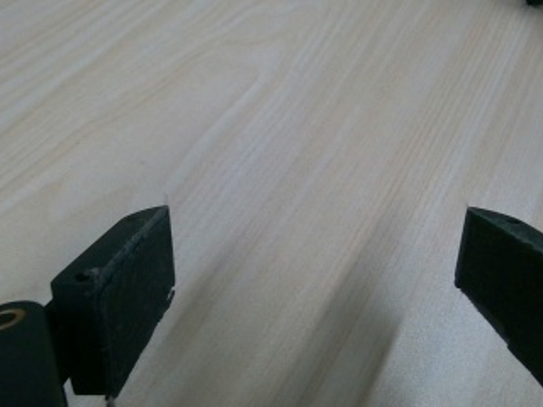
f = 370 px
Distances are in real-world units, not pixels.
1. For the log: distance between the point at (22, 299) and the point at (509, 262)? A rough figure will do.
13 centimeters
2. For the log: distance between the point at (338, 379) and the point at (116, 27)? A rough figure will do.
17 centimeters
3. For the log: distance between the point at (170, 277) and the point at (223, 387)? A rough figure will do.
4 centimeters
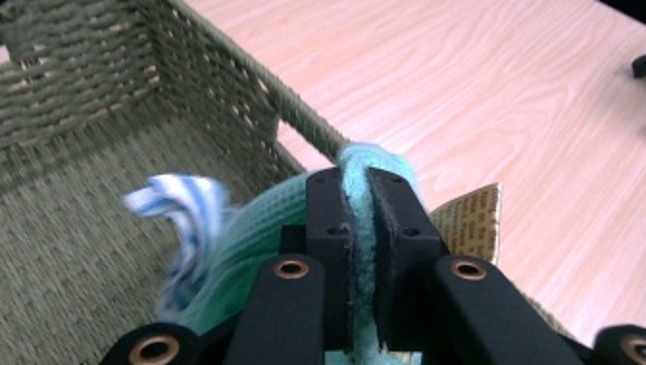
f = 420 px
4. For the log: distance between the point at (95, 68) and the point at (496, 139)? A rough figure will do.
33 centimeters
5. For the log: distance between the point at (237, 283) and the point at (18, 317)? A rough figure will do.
19 centimeters
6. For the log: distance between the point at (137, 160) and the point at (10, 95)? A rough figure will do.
9 centimeters
